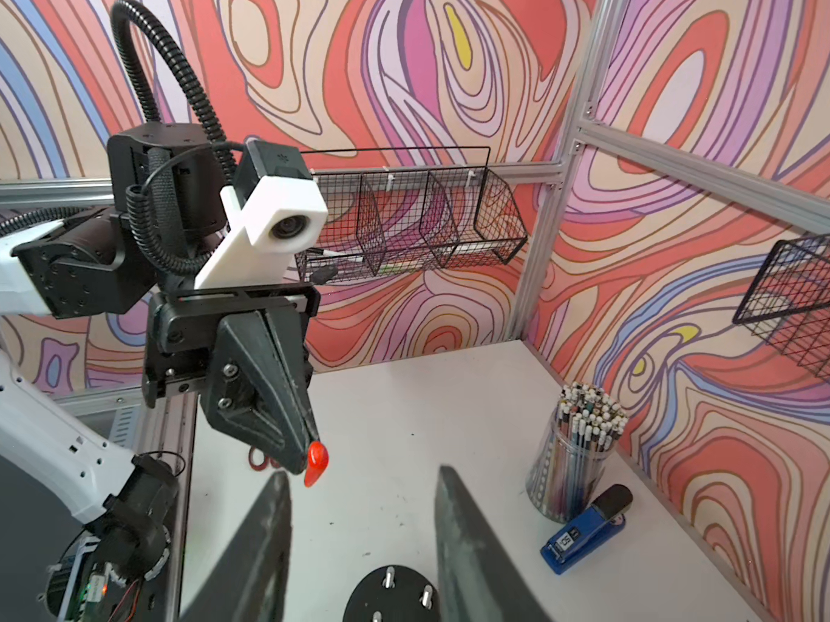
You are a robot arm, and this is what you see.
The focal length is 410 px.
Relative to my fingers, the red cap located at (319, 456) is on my left.
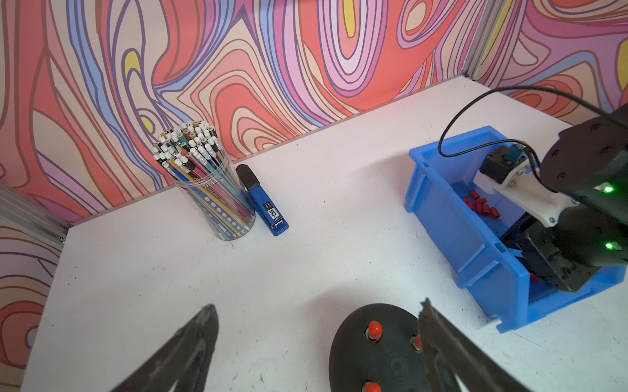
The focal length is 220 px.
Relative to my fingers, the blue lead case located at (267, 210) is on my left.
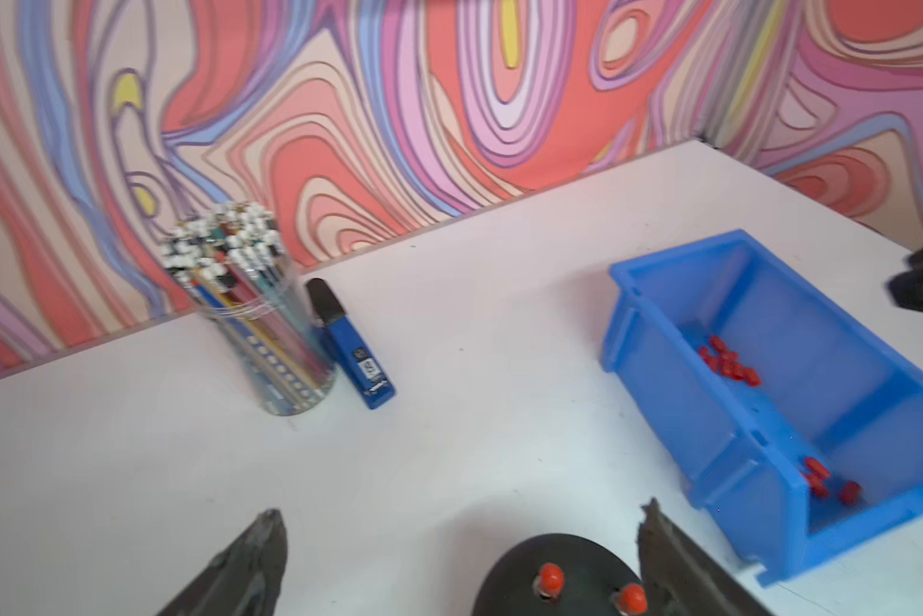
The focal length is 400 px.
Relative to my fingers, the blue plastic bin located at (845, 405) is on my right.
